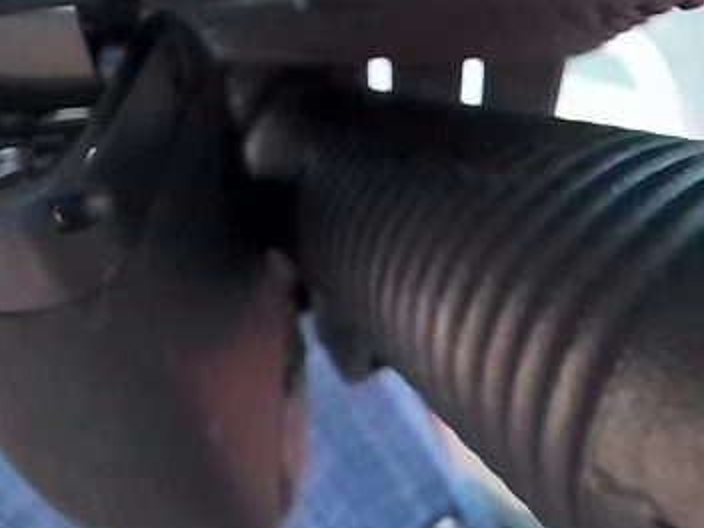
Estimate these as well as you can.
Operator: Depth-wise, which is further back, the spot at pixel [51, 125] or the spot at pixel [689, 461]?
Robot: the spot at pixel [51, 125]
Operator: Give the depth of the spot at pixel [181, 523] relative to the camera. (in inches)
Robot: approx. 3.1 inches
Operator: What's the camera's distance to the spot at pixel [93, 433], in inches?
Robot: approx. 2.7 inches
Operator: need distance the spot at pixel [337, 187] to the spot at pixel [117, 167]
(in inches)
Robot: approx. 1.1 inches
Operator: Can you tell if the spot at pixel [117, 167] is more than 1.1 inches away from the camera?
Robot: yes
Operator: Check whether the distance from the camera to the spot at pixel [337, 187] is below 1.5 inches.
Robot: no
